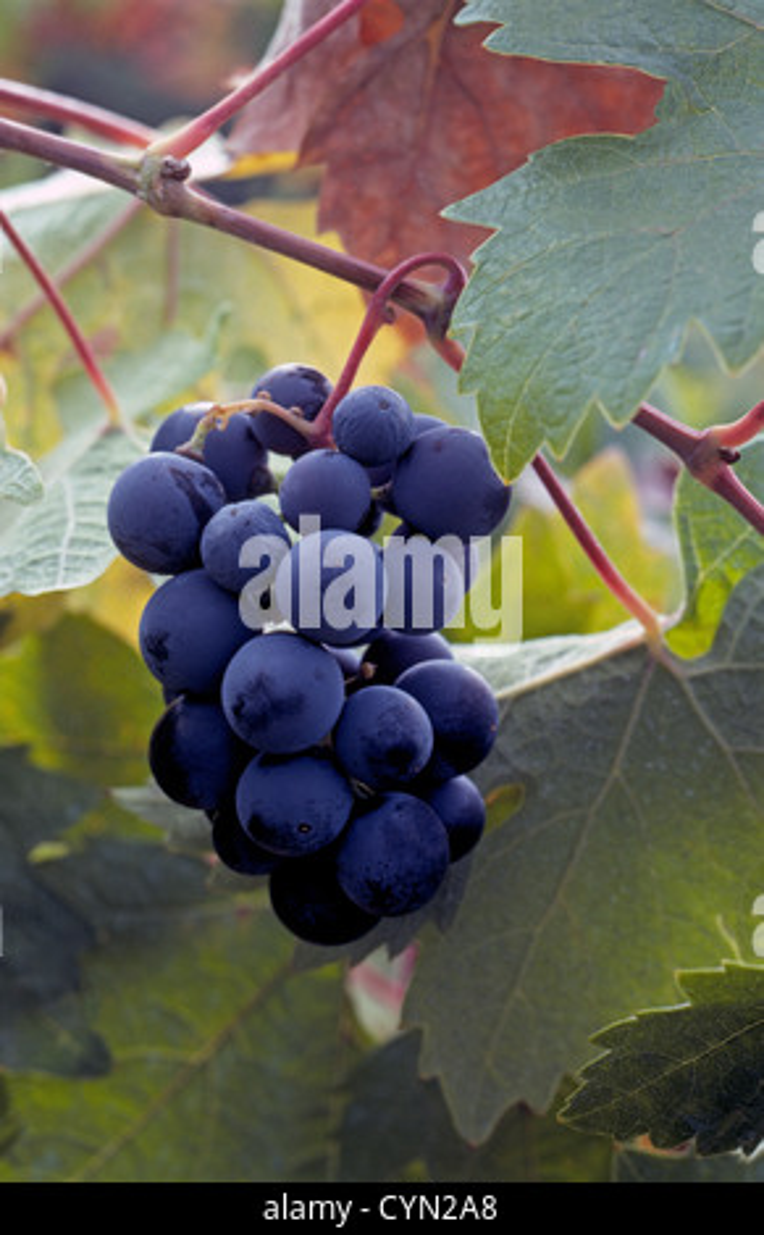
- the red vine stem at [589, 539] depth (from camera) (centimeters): 29.3
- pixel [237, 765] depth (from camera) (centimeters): 25.9
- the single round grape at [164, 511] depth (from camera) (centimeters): 25.6
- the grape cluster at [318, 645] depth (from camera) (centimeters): 25.4
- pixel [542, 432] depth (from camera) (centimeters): 25.7
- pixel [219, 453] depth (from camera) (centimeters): 26.7
